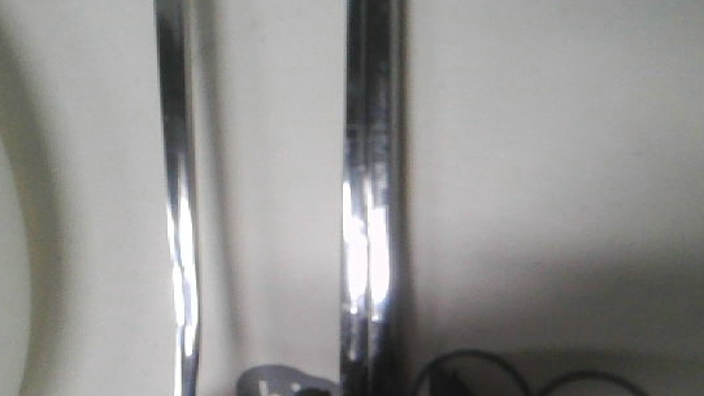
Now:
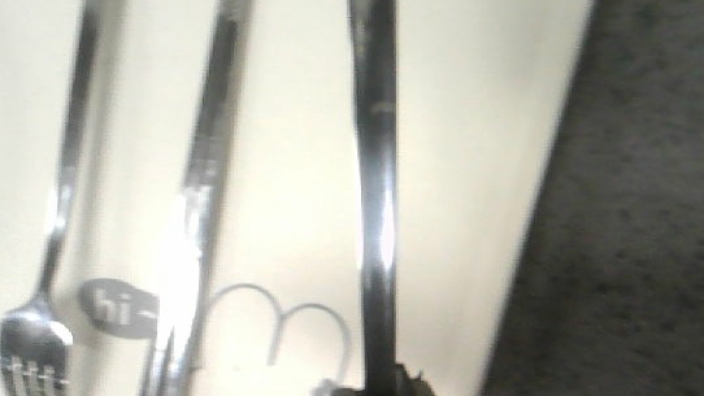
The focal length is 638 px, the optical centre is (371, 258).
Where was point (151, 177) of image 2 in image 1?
[296, 209]
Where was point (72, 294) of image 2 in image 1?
[228, 390]
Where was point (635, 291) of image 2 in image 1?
out of view
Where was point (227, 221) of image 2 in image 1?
[418, 256]
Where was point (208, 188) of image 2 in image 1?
[382, 210]
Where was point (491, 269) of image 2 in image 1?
out of view
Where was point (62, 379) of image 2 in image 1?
out of view
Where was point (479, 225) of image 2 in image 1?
out of view
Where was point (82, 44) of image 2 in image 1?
[171, 39]
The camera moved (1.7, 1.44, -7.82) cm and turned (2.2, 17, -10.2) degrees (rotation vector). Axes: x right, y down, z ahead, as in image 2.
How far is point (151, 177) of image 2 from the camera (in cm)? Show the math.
Match in image 1: (296, 209)
Lens distortion: small
Corrected for the turn = (296, 209) rotated by (-2.2, -17, 10.2) degrees = (101, 199)
Disparity in x = 101 − 151 = -50 px
Pixels from centre = 101 − 371 = -270 px
Depth = (focal length × move right − pixels from centre × move ahead) ÷ disparity = (638 × 1.7 − (-270) × (-7.82)) ÷ (-50) = (1084.6 − 2111.4) ÷ (-50) = -1026.8 ÷ (-50) = 20.5 cm
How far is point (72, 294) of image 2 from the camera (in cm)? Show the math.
Match in image 1: (228, 390)
Lens distortion: small
Corrected for the turn = (228, 390) rotated by (-2.2, -17, 10.2) degrees = (-21, 385)
Disparity in x = -21 − 72 = -93 px
Pixels from centre = -21 − 371 = -392 px
Depth = (focal length × move right − pixels from centre × move ahead) ÷ disparity = (638 × 1.7 − (-392) × (-7.82)) ÷ (-93) = (1084.6 − 3065.44) ÷ (-93) = -1980.84 ÷ (-93) = 21.3 cm
